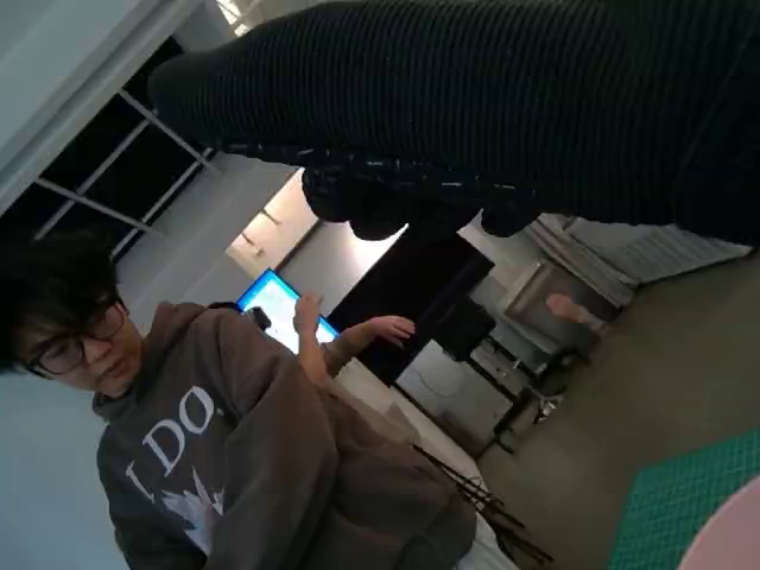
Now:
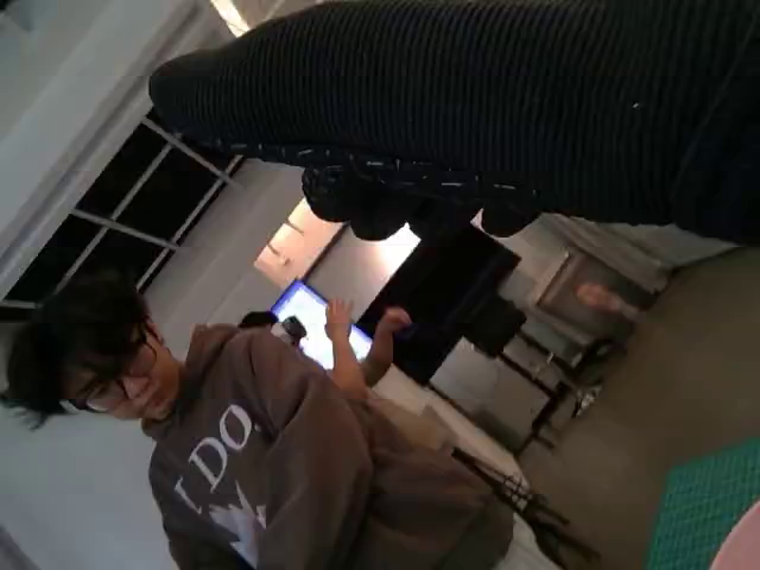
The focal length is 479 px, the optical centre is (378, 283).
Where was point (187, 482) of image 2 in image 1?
[139, 466]
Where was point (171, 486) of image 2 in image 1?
[121, 469]
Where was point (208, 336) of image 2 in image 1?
[173, 314]
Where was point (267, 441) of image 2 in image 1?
[230, 425]
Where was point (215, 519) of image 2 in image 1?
[168, 505]
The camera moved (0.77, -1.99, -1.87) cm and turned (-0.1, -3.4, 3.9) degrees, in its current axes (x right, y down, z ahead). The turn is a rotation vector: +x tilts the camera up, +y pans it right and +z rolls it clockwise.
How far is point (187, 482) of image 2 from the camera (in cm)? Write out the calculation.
Same point in image 1: (139, 466)
Lens distortion: small
Corrected for the turn = (139, 466) rotated by (0.1, 3.4, -3.9) degrees = (186, 475)
Disparity in y = 475 - 482 = -7 px, too small to triangulate
Estimated depth ~ 74.9 cm
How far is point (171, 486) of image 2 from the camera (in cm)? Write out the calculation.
Same point in image 1: (121, 469)
Lens distortion: small
Corrected for the turn = (121, 469) rotated by (0.1, 3.4, -3.9) degrees = (169, 478)
Disparity in y = 478 - 486 = -8 px, too small to triangulate
Estimated depth ~ 76.6 cm
